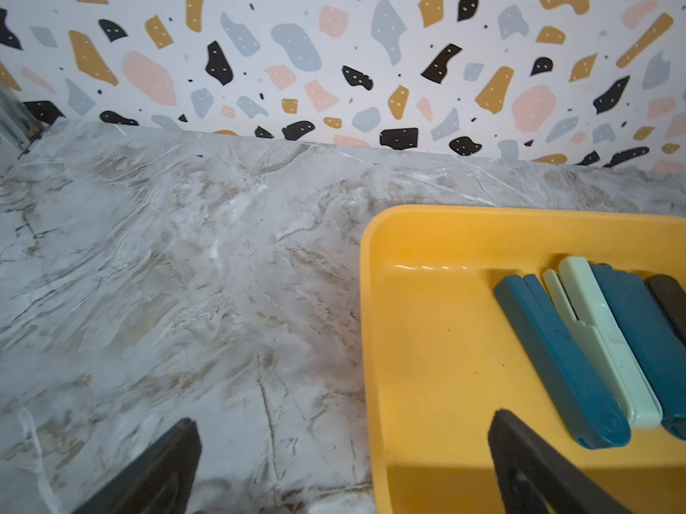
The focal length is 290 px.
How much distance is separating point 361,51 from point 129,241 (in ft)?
1.059

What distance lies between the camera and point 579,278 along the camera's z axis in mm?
275

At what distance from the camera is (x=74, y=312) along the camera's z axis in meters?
0.255

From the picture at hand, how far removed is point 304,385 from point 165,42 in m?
0.382

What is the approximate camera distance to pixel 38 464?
196mm

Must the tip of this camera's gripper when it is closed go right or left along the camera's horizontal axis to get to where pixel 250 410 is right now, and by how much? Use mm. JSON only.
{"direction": "left", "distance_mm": 73}

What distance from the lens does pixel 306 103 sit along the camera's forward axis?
0.385 metres

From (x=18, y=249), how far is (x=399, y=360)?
0.390 meters

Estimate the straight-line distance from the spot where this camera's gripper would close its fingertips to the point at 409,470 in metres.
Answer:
0.154

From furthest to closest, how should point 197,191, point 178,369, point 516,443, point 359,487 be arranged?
1. point 197,191
2. point 178,369
3. point 359,487
4. point 516,443

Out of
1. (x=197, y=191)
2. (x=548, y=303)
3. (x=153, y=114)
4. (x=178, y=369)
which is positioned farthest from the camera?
(x=153, y=114)

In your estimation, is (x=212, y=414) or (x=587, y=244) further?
(x=587, y=244)

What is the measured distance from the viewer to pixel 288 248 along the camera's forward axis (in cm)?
31.0

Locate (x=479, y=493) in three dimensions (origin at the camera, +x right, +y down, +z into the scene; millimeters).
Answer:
(98, 159, 202)

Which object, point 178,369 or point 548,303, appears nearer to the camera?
point 178,369

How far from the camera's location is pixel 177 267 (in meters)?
0.288

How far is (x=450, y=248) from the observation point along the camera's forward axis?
283 mm

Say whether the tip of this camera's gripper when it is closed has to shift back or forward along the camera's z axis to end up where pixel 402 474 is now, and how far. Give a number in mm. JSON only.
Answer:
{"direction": "forward", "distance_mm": 111}

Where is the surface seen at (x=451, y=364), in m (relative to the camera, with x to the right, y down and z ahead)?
(0.094, 0.088, 0.250)

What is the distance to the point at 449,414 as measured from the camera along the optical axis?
22.9 cm

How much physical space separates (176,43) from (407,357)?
0.403 m

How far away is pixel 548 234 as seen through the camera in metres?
0.277

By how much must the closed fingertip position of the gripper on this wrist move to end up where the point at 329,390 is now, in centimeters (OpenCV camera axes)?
(-1.0, 5.1, 14.4)

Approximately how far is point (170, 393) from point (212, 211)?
183 mm

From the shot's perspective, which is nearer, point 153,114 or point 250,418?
point 250,418

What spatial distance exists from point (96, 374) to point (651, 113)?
0.685m

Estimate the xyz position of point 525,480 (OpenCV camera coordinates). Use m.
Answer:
(0.048, 0.055, 0.075)
